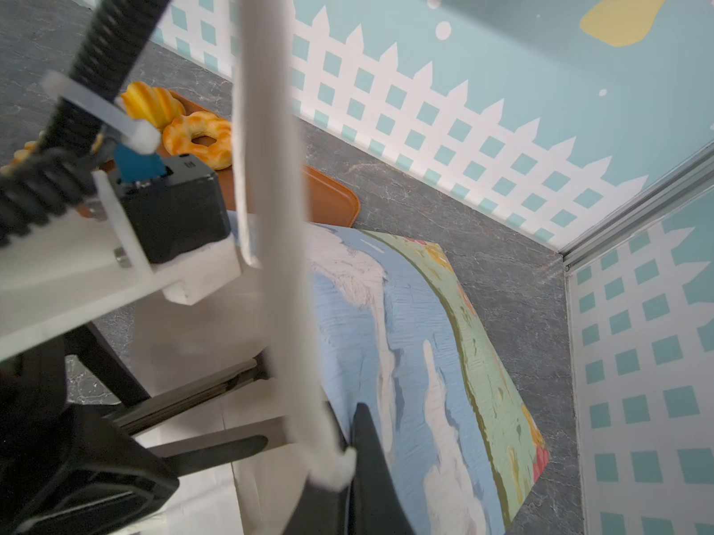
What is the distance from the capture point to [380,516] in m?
0.060

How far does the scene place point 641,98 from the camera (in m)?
0.395

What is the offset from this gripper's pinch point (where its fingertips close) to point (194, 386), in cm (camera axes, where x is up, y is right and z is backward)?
(-2.3, -9.8, -9.2)

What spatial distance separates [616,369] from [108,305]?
0.569 meters

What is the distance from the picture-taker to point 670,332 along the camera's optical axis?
15.29 inches

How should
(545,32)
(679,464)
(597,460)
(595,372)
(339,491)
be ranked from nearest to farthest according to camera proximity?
(339,491) → (679,464) → (545,32) → (597,460) → (595,372)

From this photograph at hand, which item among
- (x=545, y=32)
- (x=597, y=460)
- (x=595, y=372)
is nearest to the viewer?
(x=545, y=32)

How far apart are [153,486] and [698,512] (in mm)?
465

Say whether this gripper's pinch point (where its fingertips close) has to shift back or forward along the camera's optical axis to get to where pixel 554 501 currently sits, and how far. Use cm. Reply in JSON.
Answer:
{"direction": "forward", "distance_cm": 25.1}

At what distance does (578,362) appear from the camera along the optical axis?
0.499 metres

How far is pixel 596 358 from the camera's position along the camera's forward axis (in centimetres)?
47.1

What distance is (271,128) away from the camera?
0.075m

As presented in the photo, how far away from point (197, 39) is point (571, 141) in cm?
67.2

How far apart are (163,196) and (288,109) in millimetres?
52

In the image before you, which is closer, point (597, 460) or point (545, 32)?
point (545, 32)

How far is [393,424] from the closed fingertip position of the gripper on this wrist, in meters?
0.018

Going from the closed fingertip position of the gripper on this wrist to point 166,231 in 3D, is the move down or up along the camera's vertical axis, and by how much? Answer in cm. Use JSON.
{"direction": "up", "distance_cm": 5.8}

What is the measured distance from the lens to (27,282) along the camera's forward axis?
78 mm

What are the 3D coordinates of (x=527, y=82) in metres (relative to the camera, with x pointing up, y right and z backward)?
(0.247, 0.242, -0.423)

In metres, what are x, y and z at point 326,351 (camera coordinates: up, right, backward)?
(-0.024, -0.009, -0.093)

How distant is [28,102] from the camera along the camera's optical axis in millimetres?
395

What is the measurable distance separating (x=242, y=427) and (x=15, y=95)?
560 mm

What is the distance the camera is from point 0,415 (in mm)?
82

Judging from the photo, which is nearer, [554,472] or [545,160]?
[554,472]

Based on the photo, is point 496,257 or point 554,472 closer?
point 554,472

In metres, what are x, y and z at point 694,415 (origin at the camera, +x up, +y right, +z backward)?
(-0.146, 0.357, -0.333)

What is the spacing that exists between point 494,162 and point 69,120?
56.2 cm
